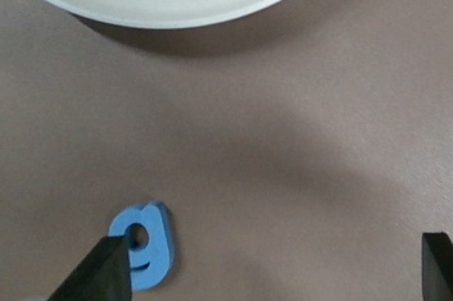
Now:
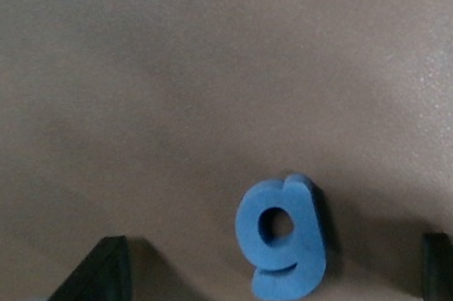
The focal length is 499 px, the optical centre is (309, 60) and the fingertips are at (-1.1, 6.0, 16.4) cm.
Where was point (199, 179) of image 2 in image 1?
[86, 202]
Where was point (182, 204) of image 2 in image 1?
[74, 220]
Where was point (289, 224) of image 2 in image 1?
[146, 235]
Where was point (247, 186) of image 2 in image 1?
[119, 207]
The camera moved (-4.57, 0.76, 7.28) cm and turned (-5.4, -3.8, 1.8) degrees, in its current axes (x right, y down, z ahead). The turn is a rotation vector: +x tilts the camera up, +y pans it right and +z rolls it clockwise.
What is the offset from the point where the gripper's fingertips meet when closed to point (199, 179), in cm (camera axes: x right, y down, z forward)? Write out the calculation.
Match in image 1: (86, 202)
Lens distortion: small
With the camera's turn undone = (86, 202) rotated by (5.4, 3.8, -1.8) degrees = (133, 155)
Parallax in x = 133 - 199 = -66 px
Pixels from centre = 133 - 309 = -176 px
Depth = (focal length * move right - pixels from centre * move ahead) / parallax = (499 * (-4.57) - (-176) * 7.28) / (-66) = (-2280.43 - (-1281.28)) / (-66) = -999.15 / (-66) = 15.1 cm
Right of the camera = (x - centre x) * depth / focal length = (199 - 309) * 15.1 / 499 = -3.3 cm
Down from the camera = (y - centre y) * depth / focal length = (179 - 60) * 15.1 / 499 = 3.6 cm
Offset = (right, down, depth) - fingertips = (-3.3, 3.6, 15.1) - (-1.1, 6.0, 16.4) = (-2.2, -2.4, -1.3) cm
Between the fingers? no
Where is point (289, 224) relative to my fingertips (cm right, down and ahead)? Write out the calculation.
Match in image 1: (146, 235)
Lens distortion: small
With the camera's turn undone = (146, 235) rotated by (5.4, 3.8, -1.8) degrees = (190, 185)
Parallax in x = 190 - 289 = -99 px
Pixels from centre = 190 - 309 = -119 px
Depth = (focal length * move right - pixels from centre * move ahead) / parallax = (499 * (-4.57) - (-119) * 7.28) / (-99) = (-2280.43 - (-866.32)) / (-99) = -1414.11 / (-99) = 14.3 cm
Right of the camera = (x - centre x) * depth / focal length = (289 - 309) * 14.3 / 499 = -0.6 cm
Down from the camera = (y - centre y) * depth / focal length = (224 - 60) * 14.3 / 499 = 4.7 cm
Offset = (right, down, depth) - fingertips = (-0.6, 4.7, 14.3) - (-1.1, 6.0, 16.4) = (0.5, -1.3, -2.1) cm
Between the fingers? maybe
